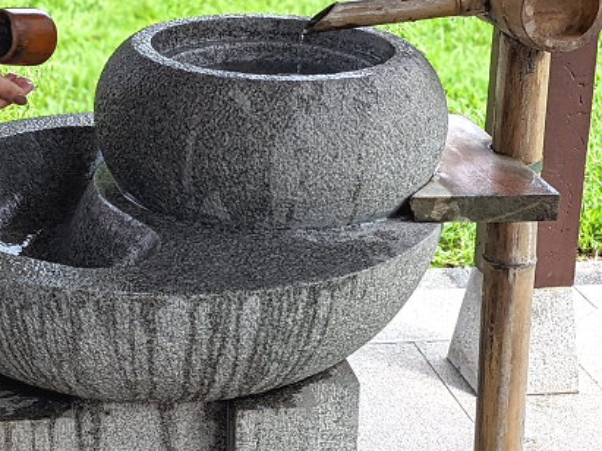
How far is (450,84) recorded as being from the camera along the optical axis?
501 centimetres

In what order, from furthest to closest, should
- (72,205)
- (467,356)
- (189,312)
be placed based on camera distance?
1. (467,356)
2. (72,205)
3. (189,312)

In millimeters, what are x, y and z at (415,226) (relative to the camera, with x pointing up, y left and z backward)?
(-1, -142, -1688)

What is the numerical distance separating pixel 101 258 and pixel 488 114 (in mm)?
1543

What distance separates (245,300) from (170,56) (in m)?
0.50

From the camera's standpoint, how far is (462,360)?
3.12 meters

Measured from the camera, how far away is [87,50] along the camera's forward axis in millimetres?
5121

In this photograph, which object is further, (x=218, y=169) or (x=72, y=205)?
(x=72, y=205)

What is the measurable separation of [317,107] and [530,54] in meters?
0.51

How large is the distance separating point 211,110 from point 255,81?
0.06m

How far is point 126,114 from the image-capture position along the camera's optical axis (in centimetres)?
168

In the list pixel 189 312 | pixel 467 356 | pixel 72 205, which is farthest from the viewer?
pixel 467 356

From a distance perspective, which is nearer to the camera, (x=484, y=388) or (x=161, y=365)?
(x=161, y=365)

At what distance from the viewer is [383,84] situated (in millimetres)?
1657

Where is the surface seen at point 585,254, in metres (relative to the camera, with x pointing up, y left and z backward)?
(-0.08, -0.81, -3.90)

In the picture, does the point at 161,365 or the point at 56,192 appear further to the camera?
the point at 56,192

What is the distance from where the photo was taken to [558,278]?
10.2 ft

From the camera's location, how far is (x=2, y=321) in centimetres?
150

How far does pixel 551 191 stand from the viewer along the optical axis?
5.99ft

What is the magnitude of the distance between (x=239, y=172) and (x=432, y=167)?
29 cm

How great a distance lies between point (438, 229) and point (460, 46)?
4041mm

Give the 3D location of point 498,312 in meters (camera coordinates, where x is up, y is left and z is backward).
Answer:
(-0.13, -0.29, -2.03)

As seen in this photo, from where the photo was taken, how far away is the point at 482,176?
1851 millimetres
